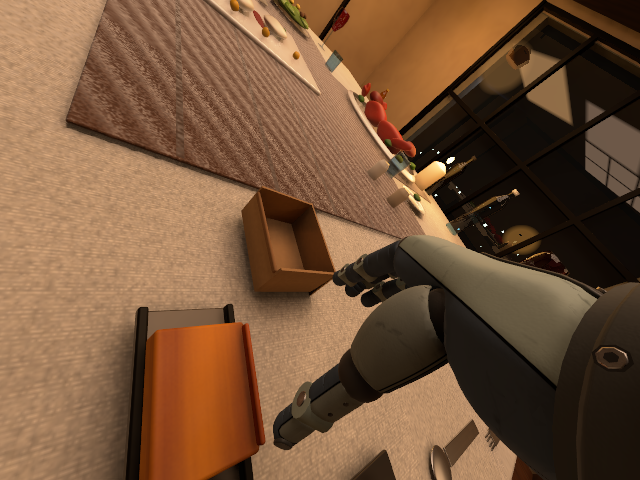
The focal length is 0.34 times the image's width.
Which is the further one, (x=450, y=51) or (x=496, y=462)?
(x=450, y=51)

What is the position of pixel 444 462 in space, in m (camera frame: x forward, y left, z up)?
(0.347, -0.181, -0.323)

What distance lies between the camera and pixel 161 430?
0.448 feet

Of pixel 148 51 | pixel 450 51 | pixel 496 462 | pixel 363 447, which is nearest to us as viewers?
pixel 363 447

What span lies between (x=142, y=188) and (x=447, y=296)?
1.031ft

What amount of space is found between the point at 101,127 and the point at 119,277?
0.18 m

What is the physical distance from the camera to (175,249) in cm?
25.5

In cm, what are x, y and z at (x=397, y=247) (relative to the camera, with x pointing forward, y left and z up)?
(11.6, -3.8, -0.4)

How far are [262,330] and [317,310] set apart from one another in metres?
0.10

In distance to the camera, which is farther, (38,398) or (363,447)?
(363,447)

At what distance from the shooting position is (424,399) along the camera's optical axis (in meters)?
0.41

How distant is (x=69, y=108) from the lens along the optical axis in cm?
25.1

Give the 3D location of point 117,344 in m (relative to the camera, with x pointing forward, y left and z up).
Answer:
(0.184, 0.156, -0.080)

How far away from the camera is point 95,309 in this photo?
18.6cm

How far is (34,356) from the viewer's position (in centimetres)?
15.4

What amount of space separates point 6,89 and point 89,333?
25.0 cm

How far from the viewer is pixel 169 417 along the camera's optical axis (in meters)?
0.14

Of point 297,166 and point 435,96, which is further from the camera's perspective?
point 435,96

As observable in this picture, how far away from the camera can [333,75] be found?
170.4 centimetres

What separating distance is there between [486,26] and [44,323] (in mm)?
4705

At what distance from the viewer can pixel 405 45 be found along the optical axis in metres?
3.94

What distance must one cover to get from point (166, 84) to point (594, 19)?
13.486ft

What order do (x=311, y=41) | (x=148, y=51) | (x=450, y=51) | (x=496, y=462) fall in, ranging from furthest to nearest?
1. (x=450, y=51)
2. (x=311, y=41)
3. (x=496, y=462)
4. (x=148, y=51)
